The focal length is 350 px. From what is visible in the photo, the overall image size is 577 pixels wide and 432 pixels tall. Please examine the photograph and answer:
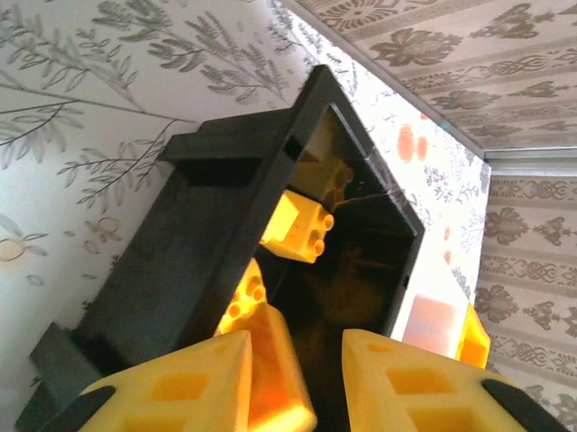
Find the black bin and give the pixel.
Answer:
(208, 244)

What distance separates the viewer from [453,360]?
7.1 centimetres

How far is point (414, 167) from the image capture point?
1.198ft

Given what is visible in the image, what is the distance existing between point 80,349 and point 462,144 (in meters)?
0.527

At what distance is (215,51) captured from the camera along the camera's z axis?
17.6cm

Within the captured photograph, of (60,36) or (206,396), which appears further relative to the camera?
(60,36)

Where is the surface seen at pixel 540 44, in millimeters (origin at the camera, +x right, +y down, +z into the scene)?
(191, -132, 267)

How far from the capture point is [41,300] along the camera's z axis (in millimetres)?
130

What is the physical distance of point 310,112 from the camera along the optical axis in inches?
4.58

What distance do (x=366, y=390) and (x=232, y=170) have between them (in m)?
0.085

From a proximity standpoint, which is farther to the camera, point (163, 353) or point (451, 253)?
point (451, 253)

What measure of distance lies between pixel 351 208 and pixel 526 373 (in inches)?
23.61

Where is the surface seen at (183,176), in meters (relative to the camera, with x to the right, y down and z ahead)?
(-0.047, -0.017, 0.154)

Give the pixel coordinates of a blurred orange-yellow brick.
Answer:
(271,361)

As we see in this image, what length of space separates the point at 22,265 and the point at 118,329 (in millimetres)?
43

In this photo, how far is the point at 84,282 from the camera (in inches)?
5.54

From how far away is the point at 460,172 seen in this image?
1.570 feet

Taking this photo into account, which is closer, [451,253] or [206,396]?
[206,396]

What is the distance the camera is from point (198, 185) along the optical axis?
0.142m
